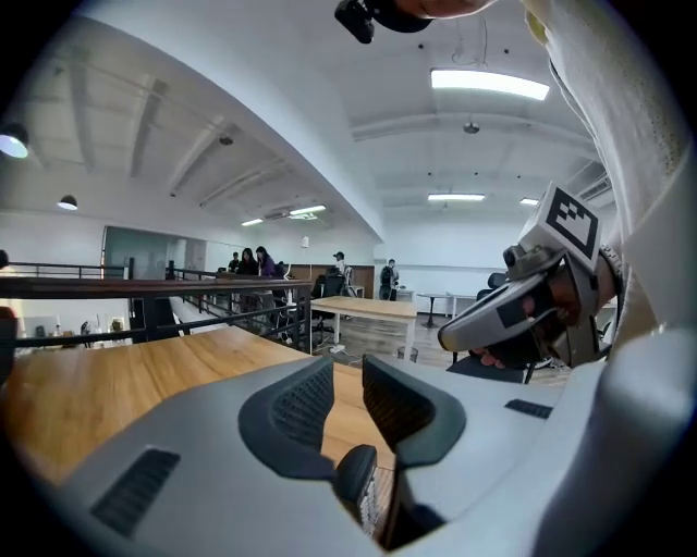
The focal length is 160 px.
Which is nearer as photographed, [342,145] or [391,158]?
[342,145]

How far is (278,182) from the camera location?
3.900 metres

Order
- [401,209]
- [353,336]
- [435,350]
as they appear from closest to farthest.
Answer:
[435,350] < [353,336] < [401,209]

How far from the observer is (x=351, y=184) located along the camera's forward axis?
2665mm

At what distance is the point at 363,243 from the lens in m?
5.703

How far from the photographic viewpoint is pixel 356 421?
0.315 metres

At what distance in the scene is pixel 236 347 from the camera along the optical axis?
0.591 m

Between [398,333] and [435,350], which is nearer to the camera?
[435,350]

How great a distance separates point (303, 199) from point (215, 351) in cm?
529.5

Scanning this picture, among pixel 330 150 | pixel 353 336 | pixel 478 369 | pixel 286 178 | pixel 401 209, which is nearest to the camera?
pixel 478 369

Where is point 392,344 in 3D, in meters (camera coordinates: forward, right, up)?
(2.771, 0.782, -1.209)

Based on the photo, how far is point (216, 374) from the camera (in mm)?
390

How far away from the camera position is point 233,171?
3.187 m

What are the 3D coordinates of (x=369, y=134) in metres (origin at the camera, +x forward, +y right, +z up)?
(2.505, 0.391, 2.684)

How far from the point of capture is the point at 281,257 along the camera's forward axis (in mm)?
6317

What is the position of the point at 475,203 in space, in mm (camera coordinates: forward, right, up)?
(4380, 4165, 2413)

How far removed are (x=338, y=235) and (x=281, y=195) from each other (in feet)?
7.737

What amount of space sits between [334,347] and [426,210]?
5.075 meters

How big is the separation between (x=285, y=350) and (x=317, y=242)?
224.12 inches

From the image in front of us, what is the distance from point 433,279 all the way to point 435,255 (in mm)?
781

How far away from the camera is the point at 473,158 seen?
2.669 meters

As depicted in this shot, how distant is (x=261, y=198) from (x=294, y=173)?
1896 mm

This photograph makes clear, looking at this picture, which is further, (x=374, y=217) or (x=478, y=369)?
(x=374, y=217)
